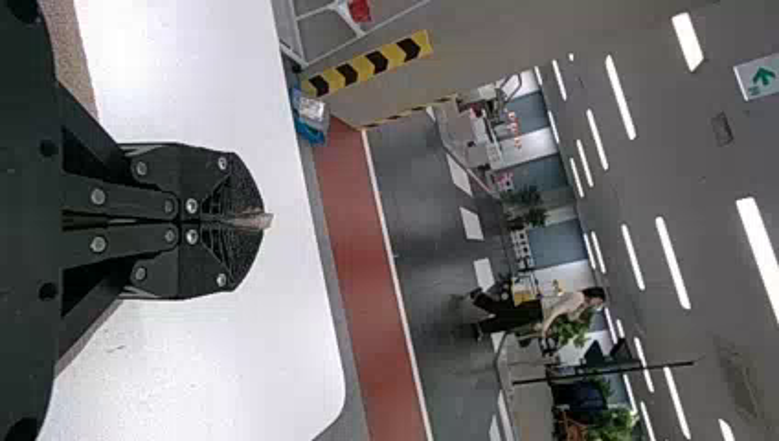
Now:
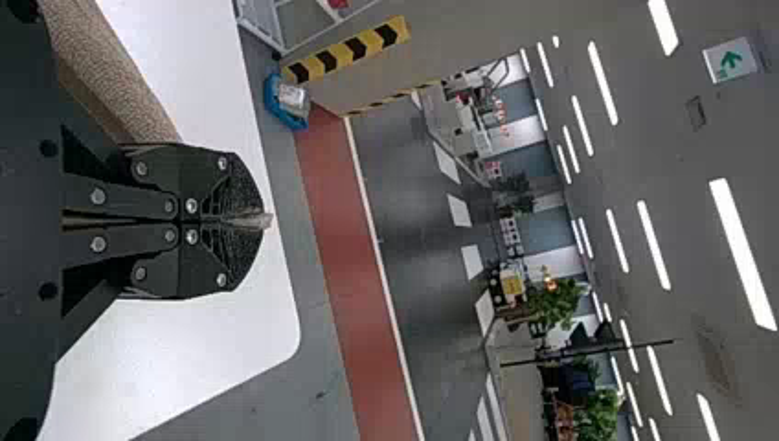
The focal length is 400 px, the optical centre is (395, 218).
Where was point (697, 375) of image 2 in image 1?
[719, 400]
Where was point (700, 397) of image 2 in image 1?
[723, 423]
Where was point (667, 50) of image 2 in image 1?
[691, 65]
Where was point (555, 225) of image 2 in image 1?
[567, 238]
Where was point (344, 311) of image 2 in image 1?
[360, 329]
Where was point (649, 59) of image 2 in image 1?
[672, 74]
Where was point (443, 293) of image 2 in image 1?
[456, 308]
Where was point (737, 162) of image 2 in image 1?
[764, 180]
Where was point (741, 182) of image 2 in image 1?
[769, 202]
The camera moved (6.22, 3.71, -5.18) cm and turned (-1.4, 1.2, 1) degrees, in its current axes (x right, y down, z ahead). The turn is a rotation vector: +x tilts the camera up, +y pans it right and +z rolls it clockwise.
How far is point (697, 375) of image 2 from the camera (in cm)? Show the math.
Match in image 1: (719, 400)
Lens distortion: small
Corrected for the turn = (719, 400) rotated by (1.4, -1.2, -1) degrees = (705, 380)
Shift in x = 705 - 697 = 8 px, too small to triangulate
Depth ≈ 523.0 cm
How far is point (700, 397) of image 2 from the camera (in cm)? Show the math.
Match in image 1: (723, 423)
Lens distortion: small
Corrected for the turn = (723, 423) rotated by (1.4, -1.2, -1) degrees = (709, 402)
Shift in x = 709 - 700 = 9 px, too small to triangulate
Depth ≈ 527.0 cm
